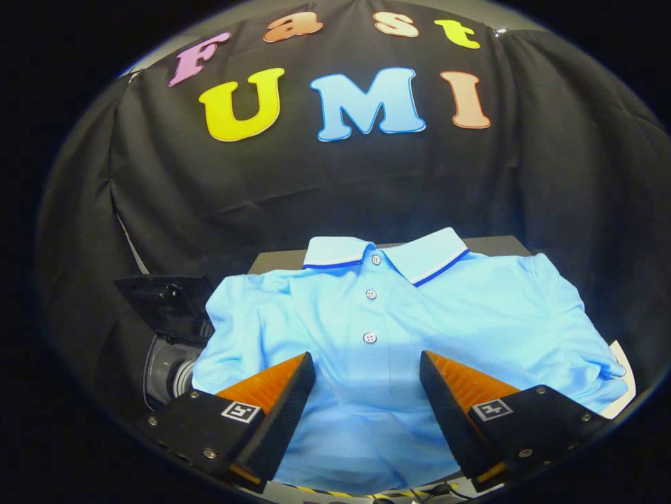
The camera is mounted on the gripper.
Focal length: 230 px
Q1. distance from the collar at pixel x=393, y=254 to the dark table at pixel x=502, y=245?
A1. 15.7 cm.

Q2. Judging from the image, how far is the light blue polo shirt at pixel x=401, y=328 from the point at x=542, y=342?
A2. 11.5 cm.

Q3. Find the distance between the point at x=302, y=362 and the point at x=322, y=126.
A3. 76.3 cm.

